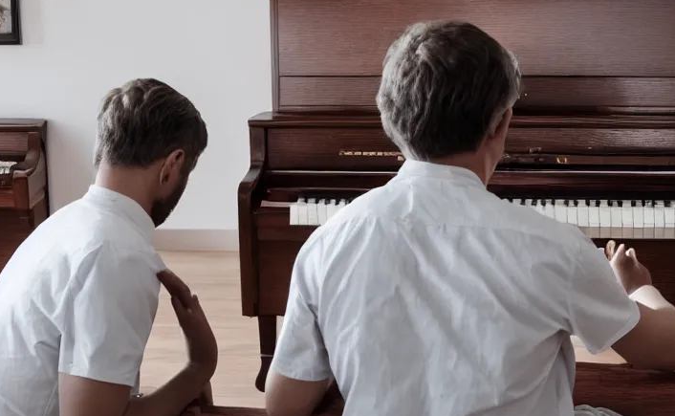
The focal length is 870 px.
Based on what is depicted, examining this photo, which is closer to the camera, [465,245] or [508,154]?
[465,245]

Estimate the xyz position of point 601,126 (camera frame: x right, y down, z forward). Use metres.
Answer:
(0.90, -0.28, 3.00)

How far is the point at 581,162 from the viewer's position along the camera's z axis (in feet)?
9.77

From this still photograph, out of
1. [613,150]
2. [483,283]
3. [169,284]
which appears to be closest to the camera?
[483,283]

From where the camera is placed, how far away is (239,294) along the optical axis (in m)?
4.09

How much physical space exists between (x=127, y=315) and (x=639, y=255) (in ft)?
7.11

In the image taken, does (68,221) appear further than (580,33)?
No

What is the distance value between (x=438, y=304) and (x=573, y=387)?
348 mm

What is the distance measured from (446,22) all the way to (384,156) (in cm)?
183

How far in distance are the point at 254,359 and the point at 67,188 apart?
184 centimetres

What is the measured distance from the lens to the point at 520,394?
1.18m

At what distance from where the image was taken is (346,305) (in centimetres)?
119

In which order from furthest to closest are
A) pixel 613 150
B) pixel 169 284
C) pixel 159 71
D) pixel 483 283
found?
pixel 159 71 → pixel 613 150 → pixel 169 284 → pixel 483 283

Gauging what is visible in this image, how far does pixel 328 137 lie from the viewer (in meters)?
3.05

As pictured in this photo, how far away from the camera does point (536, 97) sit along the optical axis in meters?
3.28

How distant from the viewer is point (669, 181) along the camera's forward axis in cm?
294

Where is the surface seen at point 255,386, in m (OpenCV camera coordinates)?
(-0.29, 0.63, 3.09)

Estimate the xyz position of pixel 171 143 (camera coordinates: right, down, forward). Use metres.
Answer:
(-0.28, -0.11, 1.50)

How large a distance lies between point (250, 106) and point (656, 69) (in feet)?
7.06

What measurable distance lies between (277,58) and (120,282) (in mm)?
2049

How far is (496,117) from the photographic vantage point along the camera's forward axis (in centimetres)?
120

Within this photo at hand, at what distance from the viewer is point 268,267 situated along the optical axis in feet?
9.62

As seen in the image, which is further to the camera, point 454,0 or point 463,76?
point 454,0
